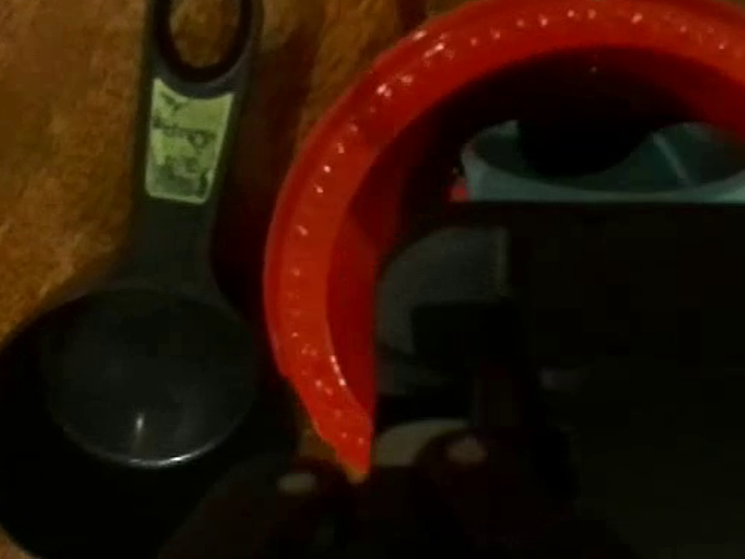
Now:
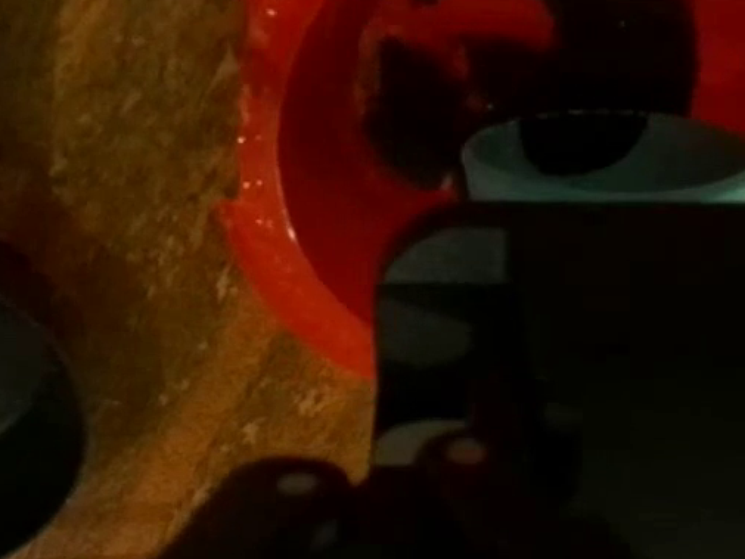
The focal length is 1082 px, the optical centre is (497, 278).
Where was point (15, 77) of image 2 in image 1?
[266, 128]
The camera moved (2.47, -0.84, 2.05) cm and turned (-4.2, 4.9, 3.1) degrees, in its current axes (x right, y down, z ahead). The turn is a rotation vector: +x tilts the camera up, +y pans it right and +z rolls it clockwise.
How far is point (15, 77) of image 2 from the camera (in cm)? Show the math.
In image 1: (266, 128)
Lens distortion: small
With the camera's turn undone = (266, 128) rotated by (4.2, -4.9, -3.1) degrees = (153, 58)
Shift in x = 153 − 15 = 138 px
Pixels from centre = 153 − 497 = -344 px
Depth = (focal length × move right − pixels from centre × move ahead) ÷ shift = (1082 × 2.47 − (-344) × 2.05) ÷ 138 = (2672.54 − (-705.2)) ÷ 138 = 3377.74 ÷ 138 = 24.5 cm
